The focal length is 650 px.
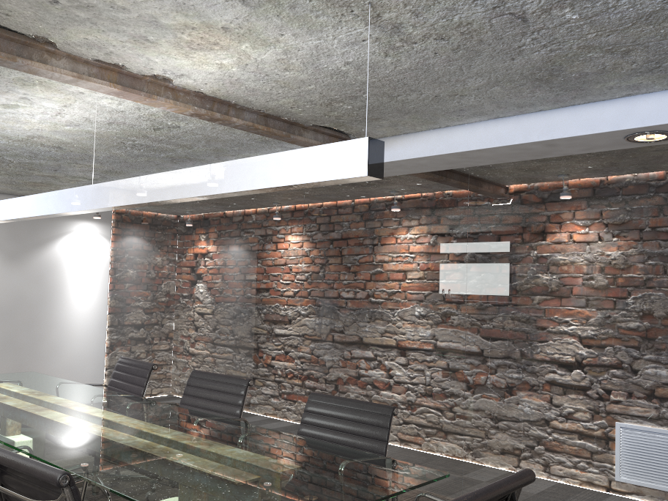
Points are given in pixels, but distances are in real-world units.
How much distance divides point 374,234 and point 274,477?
2.86m

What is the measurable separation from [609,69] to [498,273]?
181 cm

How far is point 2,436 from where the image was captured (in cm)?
244

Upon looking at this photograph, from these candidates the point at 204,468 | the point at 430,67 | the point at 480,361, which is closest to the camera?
the point at 204,468

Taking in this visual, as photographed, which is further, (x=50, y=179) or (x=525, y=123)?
(x=50, y=179)

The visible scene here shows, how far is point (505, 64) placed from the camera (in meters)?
2.40

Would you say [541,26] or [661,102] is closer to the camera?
[541,26]

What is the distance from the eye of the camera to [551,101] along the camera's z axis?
2843 mm

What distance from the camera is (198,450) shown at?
2.33 m

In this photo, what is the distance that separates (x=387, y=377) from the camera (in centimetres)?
455

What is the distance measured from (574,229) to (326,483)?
241 cm

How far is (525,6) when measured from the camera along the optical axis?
1.92 metres

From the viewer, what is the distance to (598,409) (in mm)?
3606

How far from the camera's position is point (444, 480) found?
13.8 ft

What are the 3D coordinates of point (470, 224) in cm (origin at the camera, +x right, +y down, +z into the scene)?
(88, -17, 421)

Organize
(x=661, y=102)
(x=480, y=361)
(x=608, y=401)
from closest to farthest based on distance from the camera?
1. (x=661, y=102)
2. (x=608, y=401)
3. (x=480, y=361)

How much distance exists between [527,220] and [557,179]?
0.29 m

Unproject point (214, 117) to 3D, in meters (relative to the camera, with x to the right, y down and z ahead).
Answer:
(-0.54, -0.60, 2.91)

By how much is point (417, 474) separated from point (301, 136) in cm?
183

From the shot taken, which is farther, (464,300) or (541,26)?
(464,300)

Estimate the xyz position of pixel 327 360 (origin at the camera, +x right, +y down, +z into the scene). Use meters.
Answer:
(-0.05, 0.83, 4.93)

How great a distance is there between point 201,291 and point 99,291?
5.47ft

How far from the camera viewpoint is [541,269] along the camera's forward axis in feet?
12.7
